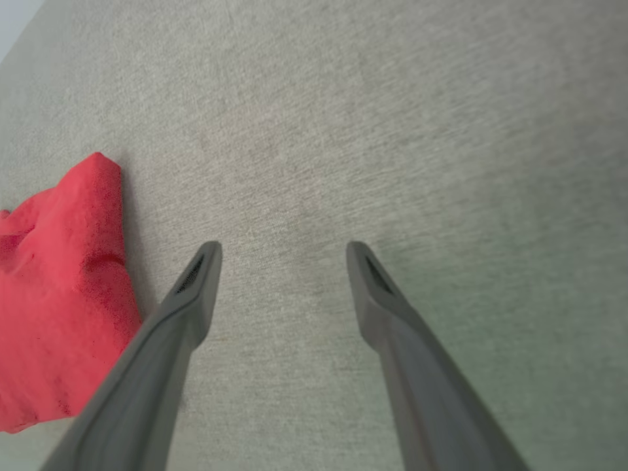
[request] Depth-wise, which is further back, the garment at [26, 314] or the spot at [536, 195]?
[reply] The garment at [26, 314].
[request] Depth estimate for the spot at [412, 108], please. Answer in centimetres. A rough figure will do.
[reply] 12 centimeters.
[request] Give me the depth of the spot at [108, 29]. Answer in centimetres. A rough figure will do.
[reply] 21 centimeters.
